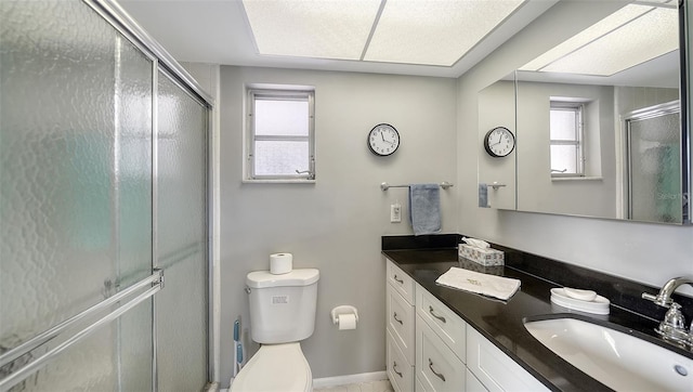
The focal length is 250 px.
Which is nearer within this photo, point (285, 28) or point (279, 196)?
point (285, 28)

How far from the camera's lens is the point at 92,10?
0.75 metres

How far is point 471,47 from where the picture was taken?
60.6 inches

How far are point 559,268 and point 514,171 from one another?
53 cm

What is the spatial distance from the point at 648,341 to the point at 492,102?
1.32 m

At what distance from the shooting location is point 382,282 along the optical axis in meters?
1.90

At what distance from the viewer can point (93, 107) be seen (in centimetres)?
78

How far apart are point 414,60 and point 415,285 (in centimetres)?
143

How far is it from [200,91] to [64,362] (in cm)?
136

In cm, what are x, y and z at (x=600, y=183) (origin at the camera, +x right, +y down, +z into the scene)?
(103, -5, 102)

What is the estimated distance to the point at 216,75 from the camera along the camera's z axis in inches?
67.6

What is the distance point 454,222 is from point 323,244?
1033 millimetres

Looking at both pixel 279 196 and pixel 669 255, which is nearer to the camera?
pixel 669 255

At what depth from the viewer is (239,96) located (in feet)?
5.72

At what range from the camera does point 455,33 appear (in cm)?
139

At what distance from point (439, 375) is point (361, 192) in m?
1.15

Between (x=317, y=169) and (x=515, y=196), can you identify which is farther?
(x=317, y=169)

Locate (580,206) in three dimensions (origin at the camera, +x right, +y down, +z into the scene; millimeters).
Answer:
(1015, 45, 1097)

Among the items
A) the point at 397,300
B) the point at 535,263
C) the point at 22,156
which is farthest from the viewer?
the point at 397,300

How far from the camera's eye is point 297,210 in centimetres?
180

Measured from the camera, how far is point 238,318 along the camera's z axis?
173 cm

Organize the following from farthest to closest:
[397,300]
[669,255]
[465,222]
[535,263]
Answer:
[465,222]
[397,300]
[535,263]
[669,255]

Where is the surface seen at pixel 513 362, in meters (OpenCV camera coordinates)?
(0.48, 0.48, 0.73)
